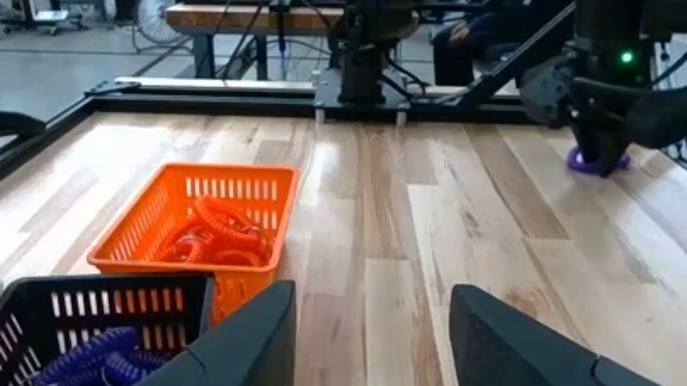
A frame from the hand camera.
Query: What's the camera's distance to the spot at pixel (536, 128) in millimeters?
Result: 719
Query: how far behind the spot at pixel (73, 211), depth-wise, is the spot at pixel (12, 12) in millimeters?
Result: 3182
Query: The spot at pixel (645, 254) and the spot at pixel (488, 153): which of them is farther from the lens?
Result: spot at pixel (488, 153)
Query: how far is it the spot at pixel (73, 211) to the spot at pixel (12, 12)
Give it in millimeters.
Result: 3938
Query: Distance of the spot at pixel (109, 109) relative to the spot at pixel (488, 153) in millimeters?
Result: 503
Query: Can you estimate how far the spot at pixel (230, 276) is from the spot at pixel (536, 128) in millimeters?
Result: 530
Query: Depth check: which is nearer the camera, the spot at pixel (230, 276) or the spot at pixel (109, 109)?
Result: spot at pixel (230, 276)
